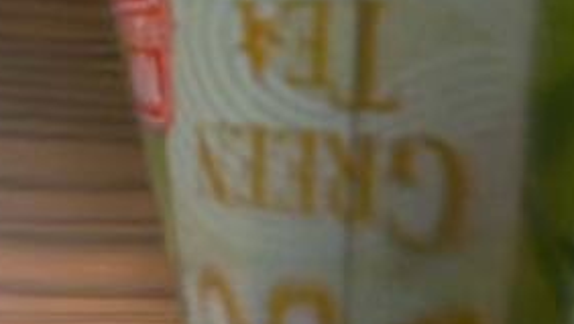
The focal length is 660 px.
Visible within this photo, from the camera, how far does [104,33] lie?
0.104 m

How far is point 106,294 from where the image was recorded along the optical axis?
122 mm

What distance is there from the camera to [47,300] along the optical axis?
124mm

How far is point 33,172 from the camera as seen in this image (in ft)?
0.374

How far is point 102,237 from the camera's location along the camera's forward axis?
0.118 metres

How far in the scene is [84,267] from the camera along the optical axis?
0.120 metres

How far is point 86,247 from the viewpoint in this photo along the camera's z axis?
0.389 ft

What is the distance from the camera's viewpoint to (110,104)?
108mm

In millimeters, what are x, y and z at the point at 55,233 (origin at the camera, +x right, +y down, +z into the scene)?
(-37, 11, 118)

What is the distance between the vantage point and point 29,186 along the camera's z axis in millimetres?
115
